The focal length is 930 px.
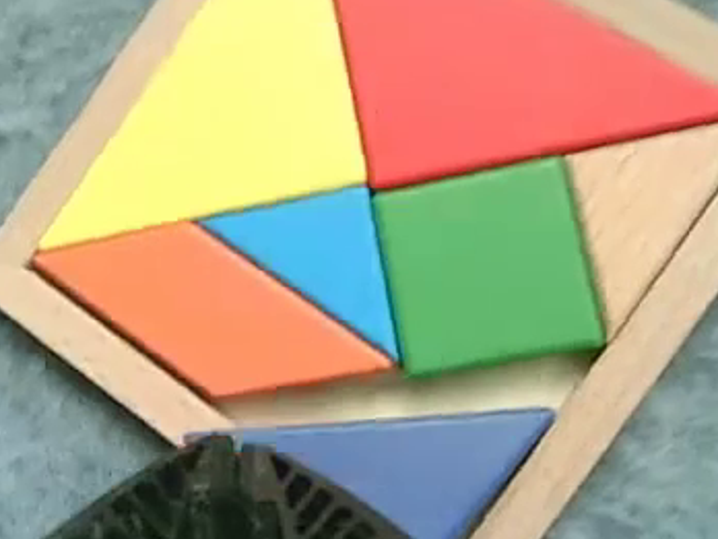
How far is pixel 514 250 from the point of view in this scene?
16.8cm

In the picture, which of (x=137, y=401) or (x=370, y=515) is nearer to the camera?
(x=370, y=515)

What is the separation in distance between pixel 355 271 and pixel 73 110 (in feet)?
0.24

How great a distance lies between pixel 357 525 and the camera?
105mm

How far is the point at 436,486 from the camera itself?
6.53 inches

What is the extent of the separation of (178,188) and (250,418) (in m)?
0.05

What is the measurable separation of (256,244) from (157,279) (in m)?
0.02

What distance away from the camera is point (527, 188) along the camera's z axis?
170mm

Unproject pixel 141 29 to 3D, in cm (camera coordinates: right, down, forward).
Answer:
(-4.4, -4.9, 18.8)

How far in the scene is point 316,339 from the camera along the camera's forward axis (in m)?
0.17

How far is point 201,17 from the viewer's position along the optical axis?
0.609ft

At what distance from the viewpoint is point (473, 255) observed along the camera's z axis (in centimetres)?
16.9

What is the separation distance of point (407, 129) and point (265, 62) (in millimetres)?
31

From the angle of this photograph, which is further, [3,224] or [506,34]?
[3,224]

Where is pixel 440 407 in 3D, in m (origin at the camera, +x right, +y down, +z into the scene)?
(0.015, 0.026, 0.173)

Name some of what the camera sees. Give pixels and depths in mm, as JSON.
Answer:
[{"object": "small blue triangle", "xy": [329, 244], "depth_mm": 174}, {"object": "green square", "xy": [483, 265], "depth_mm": 169}, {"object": "yellow triangle", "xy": [225, 100], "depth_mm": 182}, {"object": "orange parallelogram", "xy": [205, 306], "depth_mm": 175}, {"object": "indigo triangle", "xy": [421, 463], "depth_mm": 167}, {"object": "red triangle", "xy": [483, 50], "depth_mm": 175}]

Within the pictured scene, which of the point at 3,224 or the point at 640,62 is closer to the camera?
the point at 640,62

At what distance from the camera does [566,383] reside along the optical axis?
170 millimetres
